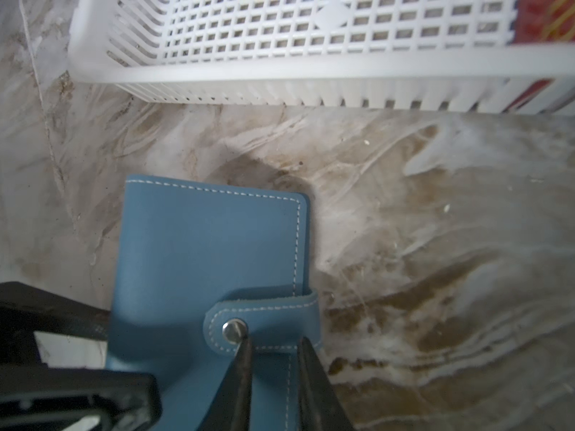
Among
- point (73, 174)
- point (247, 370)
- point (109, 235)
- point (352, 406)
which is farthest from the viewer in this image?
point (73, 174)

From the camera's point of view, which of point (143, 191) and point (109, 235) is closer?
point (143, 191)

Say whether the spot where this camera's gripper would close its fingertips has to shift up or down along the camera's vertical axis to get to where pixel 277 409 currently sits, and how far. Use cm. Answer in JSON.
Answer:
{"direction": "down", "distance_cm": 2.1}

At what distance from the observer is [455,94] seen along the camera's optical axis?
0.089 metres

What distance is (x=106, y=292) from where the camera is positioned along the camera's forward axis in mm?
156

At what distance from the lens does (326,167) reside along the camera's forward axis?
11.4cm

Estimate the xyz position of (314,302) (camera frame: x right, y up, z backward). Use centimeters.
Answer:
(1.1, -3.3, -9.7)

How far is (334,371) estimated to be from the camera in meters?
0.105

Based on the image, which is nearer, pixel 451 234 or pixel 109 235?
pixel 451 234

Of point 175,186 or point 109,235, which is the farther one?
point 109,235

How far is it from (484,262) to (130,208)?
13.2cm

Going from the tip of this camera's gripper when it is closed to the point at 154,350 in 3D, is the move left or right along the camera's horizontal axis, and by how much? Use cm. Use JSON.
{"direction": "left", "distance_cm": 4.3}

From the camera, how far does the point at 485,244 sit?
0.092 meters

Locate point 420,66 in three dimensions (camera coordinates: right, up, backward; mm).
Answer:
(35, 37, -66)

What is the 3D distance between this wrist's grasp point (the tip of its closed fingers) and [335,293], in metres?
0.035

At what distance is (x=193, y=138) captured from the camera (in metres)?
0.144

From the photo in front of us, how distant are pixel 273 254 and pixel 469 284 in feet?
0.241

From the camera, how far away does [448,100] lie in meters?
0.095

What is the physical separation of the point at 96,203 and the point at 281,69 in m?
0.168

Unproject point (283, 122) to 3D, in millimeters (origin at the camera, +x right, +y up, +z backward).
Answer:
(-3, 45, -124)

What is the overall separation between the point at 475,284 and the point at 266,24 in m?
0.148

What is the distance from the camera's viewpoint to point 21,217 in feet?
0.663

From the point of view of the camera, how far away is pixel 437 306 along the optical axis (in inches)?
3.75

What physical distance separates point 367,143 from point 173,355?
11.3 cm

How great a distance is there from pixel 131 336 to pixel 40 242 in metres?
0.181

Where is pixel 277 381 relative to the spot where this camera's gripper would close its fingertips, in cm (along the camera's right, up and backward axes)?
(0.2, -1.1, 0.0)

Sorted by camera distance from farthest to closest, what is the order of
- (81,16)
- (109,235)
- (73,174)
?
(73,174) > (109,235) > (81,16)
